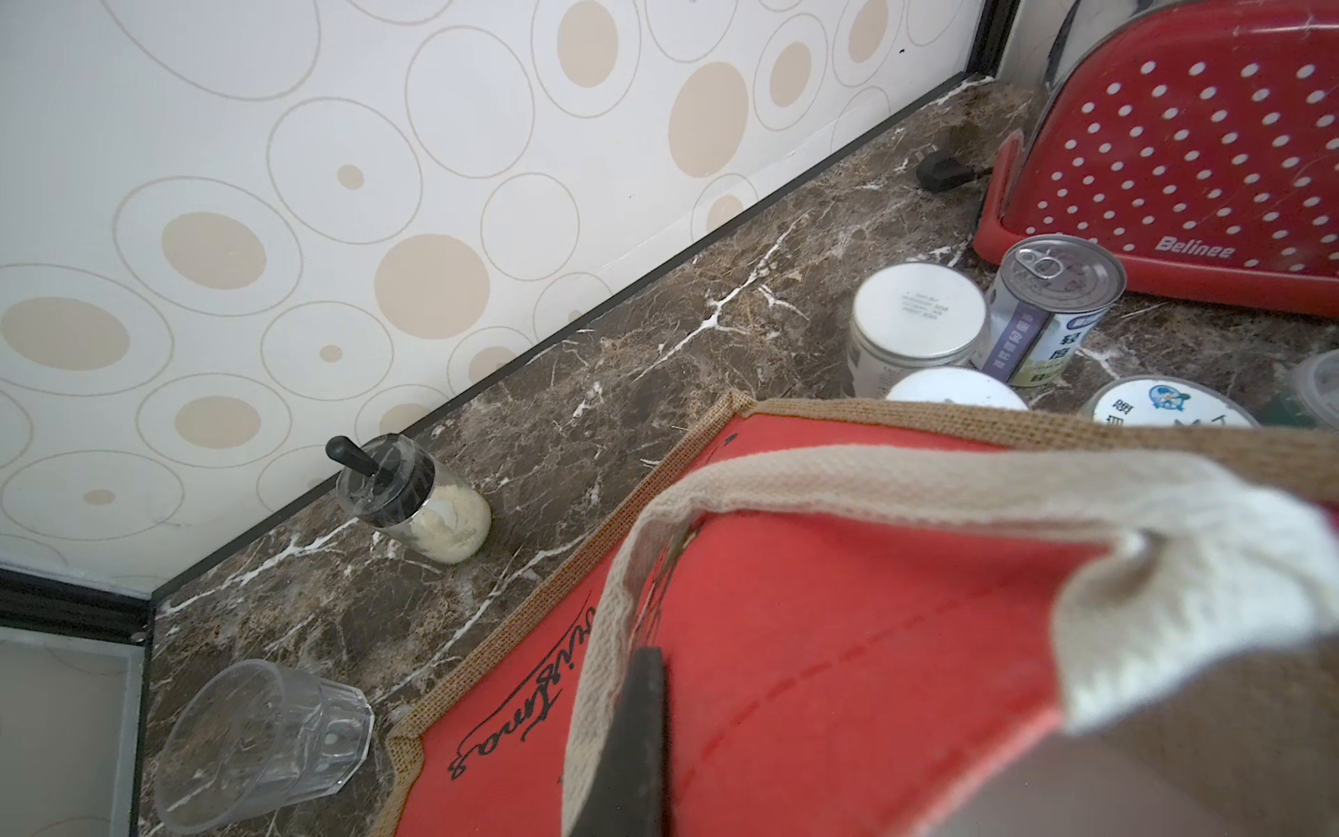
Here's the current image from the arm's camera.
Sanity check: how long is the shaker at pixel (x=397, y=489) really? 14 cm
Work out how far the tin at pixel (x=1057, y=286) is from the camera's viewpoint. 33 cm
